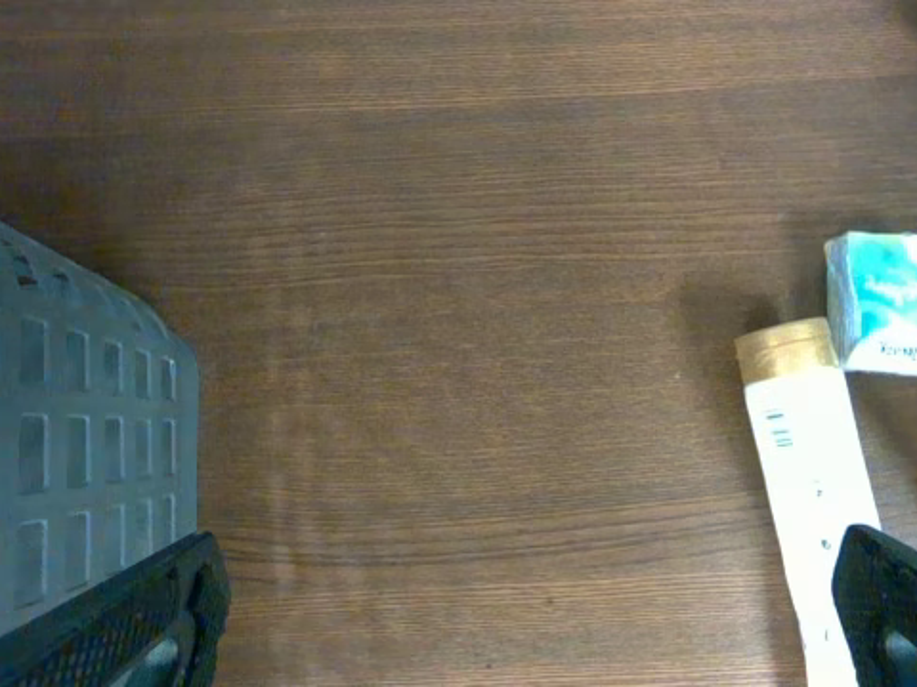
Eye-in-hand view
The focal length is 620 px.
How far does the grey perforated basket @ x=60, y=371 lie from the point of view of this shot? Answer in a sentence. The estimated depth of the grey perforated basket @ x=60, y=371 from the camera is 8.8 in.
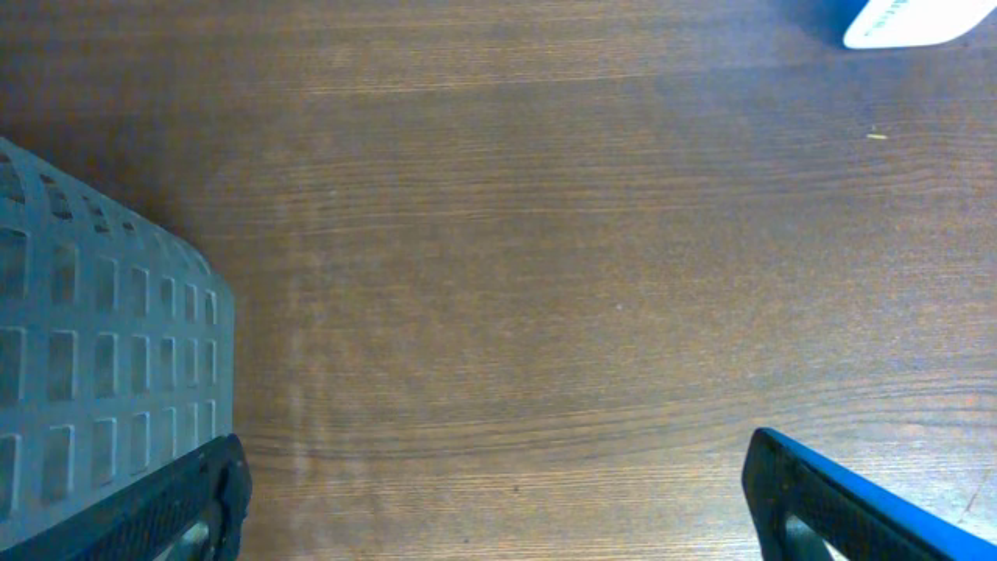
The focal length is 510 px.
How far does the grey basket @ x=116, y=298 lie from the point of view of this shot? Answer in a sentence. The estimated depth of the grey basket @ x=116, y=298 from the camera is 8.7 in.
